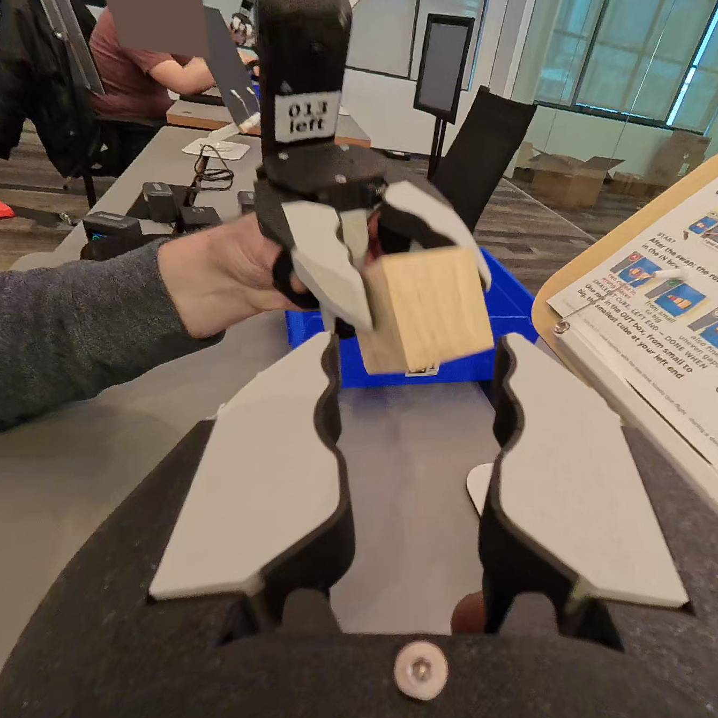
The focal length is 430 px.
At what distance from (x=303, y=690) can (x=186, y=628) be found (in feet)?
0.064

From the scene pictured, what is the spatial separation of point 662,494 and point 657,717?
0.124ft

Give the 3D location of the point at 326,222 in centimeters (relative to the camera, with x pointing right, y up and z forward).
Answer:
(-1.4, 7.1, 23.4)

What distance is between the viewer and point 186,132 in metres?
1.647

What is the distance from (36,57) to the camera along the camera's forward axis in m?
1.918

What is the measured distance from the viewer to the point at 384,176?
10.70 inches

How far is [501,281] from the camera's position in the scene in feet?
1.920

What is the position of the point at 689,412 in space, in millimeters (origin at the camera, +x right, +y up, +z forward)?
(194, -31, 225)

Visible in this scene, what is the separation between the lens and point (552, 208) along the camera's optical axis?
4.225 m

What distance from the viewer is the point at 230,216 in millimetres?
1049

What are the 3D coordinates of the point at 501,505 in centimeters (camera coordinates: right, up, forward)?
(2.5, -2.5, 6.9)

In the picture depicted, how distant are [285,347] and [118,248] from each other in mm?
285

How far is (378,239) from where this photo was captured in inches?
11.11

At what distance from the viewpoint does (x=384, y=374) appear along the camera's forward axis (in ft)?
1.647

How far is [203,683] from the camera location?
0.162 ft
